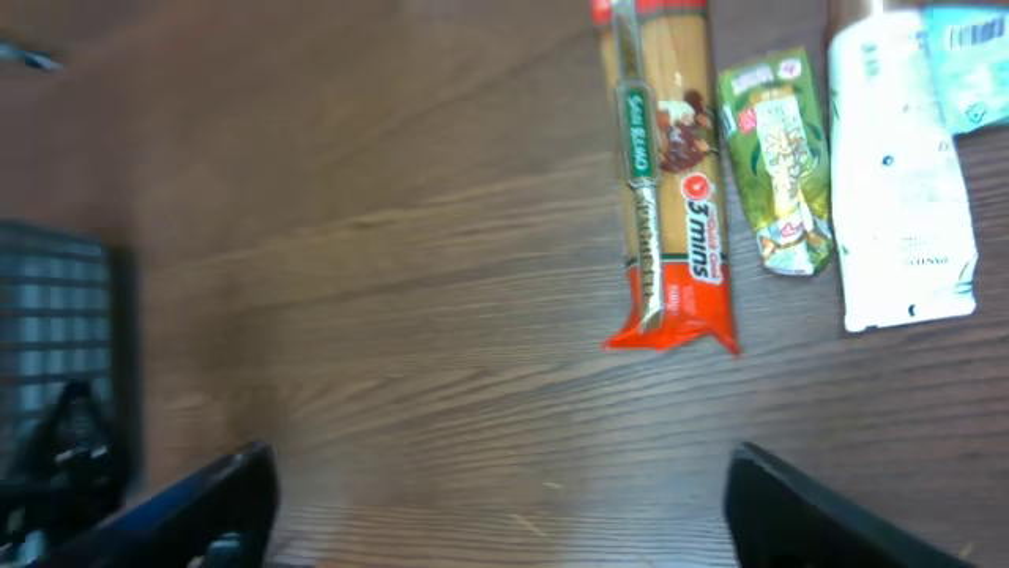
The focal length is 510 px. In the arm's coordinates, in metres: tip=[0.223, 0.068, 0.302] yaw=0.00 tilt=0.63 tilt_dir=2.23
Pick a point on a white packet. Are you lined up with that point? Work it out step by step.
White packet: pixel (899, 174)
Where the gripper would land, going straight down: (674, 352)
Offset right in the image ≈ 0.133 m
Offset up in the image ≈ 0.112 m
Image right, in the arm's axes = (cos(yaw), sin(yaw)) = (cos(0.00), sin(0.00)) = (1.000, 0.000)
Image up, in the arm's axes = (-sin(yaw), cos(yaw)) = (0.000, 1.000)
Move = offset right × image right + offset up × image up = 0.133 × (1.000, 0.000) + 0.112 × (0.000, 1.000) = (0.133, 0.112) m
New position = tip + move = (0.223, 0.068) + (0.133, 0.112) = (0.356, 0.180) m
Distance to move = √(0.133² + 0.112²) = 0.174 m
Lined up (within 0.02 m)? 0.174 ≥ 0.02, so no
